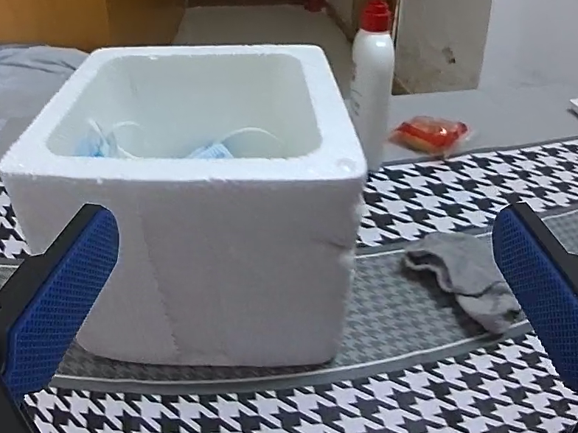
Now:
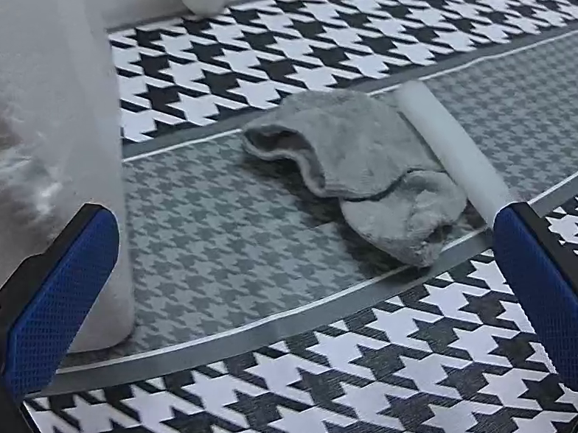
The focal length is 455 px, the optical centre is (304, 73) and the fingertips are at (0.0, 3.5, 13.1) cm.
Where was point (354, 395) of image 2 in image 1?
[456, 395]
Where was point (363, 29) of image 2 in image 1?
[473, 192]
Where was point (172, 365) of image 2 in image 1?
[357, 374]
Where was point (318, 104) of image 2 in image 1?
[448, 240]
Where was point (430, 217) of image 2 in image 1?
[506, 306]
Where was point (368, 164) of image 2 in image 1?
[474, 277]
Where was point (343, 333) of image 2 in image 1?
[452, 364]
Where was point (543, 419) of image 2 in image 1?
[557, 421]
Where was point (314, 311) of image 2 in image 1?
[438, 351]
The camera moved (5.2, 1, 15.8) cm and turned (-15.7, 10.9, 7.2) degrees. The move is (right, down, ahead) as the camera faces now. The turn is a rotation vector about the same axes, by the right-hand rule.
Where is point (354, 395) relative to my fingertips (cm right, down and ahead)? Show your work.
In image 1: (456, 395)
Lens distortion: too large to triangulate
Depth by eye ≈ 13.2 cm
Right of the camera ≈ 1.8 cm
Down from the camera ≈ 11.5 cm
Offset = (right, down, depth) − fingertips = (1.8, 11.5, 13.2) − (0.0, 3.5, 13.1) = (1.8, 8.0, 0.1) cm
Would the fingertips close on that exact spot? no
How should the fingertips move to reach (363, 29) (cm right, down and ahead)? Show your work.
In image 1: (473, 192)
Lens distortion: too large to triangulate
Depth by eye ≈ 31.6 cm
Right of the camera = (x − centre x) × depth / focal length = (363 − 304) × 31.6 / 455 = 4.1 cm
Down from the camera = (y − centre y) × depth / focal length = (29 − 73) × 31.6 / 455 = -3.1 cm
Offset = (right, down, depth) − fingertips = (4.1, -3.1, 31.6) − (0.0, 3.5, 13.1) = (4.1, -6.6, 18.5) cm
Would the fingertips close on that exact spot? no
